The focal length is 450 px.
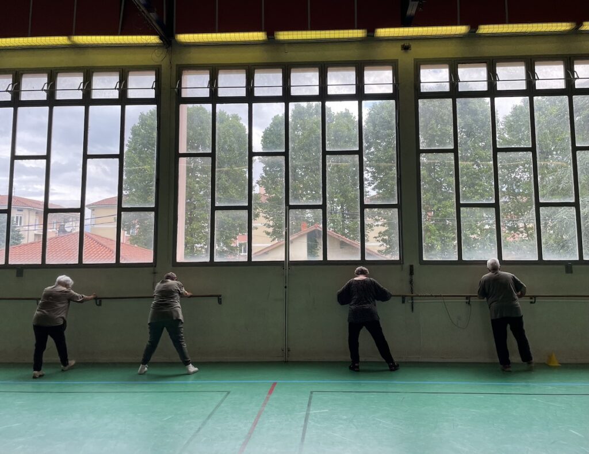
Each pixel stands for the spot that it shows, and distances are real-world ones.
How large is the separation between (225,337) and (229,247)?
52.4 inches

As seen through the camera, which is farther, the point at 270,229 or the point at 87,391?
the point at 270,229

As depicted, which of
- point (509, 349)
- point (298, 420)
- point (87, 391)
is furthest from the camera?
point (509, 349)

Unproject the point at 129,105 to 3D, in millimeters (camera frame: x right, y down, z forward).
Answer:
(-2594, -1915, 7074)

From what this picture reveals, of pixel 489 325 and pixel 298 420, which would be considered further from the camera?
pixel 489 325

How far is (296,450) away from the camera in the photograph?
3.29m

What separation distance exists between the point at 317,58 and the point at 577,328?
18.0 feet

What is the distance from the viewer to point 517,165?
6.66 meters

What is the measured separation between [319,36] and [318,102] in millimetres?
985

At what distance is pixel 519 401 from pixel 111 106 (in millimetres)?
6803

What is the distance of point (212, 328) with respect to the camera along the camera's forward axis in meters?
6.58

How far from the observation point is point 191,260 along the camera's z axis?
6.80 meters

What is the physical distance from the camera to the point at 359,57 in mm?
6977

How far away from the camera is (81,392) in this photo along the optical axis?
4930mm

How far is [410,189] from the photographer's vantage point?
21.9 feet

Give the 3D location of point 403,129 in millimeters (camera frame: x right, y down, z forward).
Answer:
(1643, -1469, 6773)

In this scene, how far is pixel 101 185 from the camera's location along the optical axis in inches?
274

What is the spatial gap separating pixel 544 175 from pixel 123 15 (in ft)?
22.0

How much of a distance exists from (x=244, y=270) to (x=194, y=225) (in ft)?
3.42

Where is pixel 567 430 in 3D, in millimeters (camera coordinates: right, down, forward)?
(2218, 1647, 3652)

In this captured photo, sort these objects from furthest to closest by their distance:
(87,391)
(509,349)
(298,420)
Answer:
(509,349) → (87,391) → (298,420)

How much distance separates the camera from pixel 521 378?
537 centimetres

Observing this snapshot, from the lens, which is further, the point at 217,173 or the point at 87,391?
the point at 217,173
